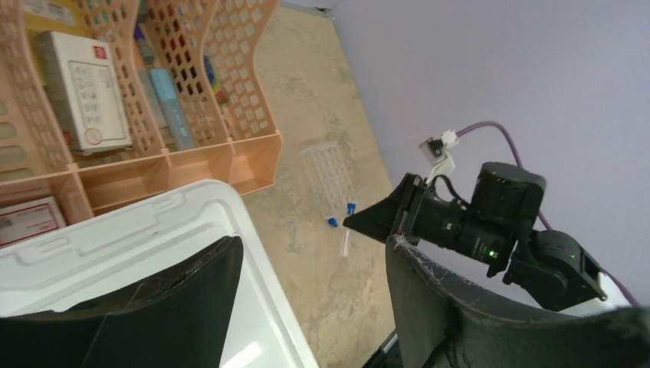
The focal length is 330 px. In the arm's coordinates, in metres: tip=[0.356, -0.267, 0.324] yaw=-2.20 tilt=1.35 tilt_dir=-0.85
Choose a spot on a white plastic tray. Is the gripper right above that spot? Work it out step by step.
White plastic tray: at (73, 264)
Going straight down, the gripper lands at: (119, 295)
Error right in the picture ≈ -0.066 m
Error up in the picture ≈ 0.003 m
Picture right, in the arm's axes = (cos(yaw), sin(yaw)) = (cos(-2.20), sin(-2.20)) = (-0.589, -0.808)
Picture up, in the arm's axes = (-sin(yaw), cos(yaw)) = (0.808, -0.589)
Move = error right × picture right + error up × picture up = -0.066 × (-0.589, -0.808) + 0.003 × (0.808, -0.589) = (0.041, 0.052) m
New position = tip + move = (0.356, -0.267) + (0.041, 0.052) = (0.397, -0.215) m
Length of the move = √(0.041² + 0.052²) = 0.066 m
Lined up (within 0.02 m)? 0.066 ≥ 0.02, so no
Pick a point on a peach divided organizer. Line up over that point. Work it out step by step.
Peach divided organizer: at (192, 28)
Going straight down, the gripper lands at: (119, 295)
Error right in the picture ≈ -0.021 m (measured in the arm's xy plane; from this camera angle, the point appears right of the landing spot)
Error up in the picture ≈ 0.290 m
Picture right, in the arm's axes = (cos(yaw), sin(yaw)) = (cos(-2.20), sin(-2.20)) = (-0.589, -0.808)
Picture up, in the arm's axes = (-sin(yaw), cos(yaw)) = (0.808, -0.589)
Move = error right × picture right + error up × picture up = -0.021 × (-0.589, -0.808) + 0.290 × (0.808, -0.589) = (0.247, -0.154) m
New position = tip + move = (0.356, -0.267) + (0.247, -0.154) = (0.603, -0.421) m
Length of the move = √(0.247² + (-0.154)²) = 0.291 m
Lined up to begin with (within 0.02 m)? 0.291 ≥ 0.02, so no
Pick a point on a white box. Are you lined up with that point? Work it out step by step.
White box: at (82, 90)
Going straight down, the gripper lands at: (119, 295)
Error right in the picture ≈ -0.093 m
Error up in the picture ≈ 0.181 m
Picture right, in the arm's axes = (cos(yaw), sin(yaw)) = (cos(-2.20), sin(-2.20)) = (-0.589, -0.808)
Picture up, in the arm's axes = (-sin(yaw), cos(yaw)) = (0.808, -0.589)
Move = error right × picture right + error up × picture up = -0.093 × (-0.589, -0.808) + 0.181 × (0.808, -0.589) = (0.201, -0.031) m
New position = tip + move = (0.356, -0.267) + (0.201, -0.031) = (0.557, -0.298) m
Length of the move = √(0.201² + (-0.031)²) = 0.203 m
Lined up (within 0.02 m)? 0.203 ≥ 0.02, so no
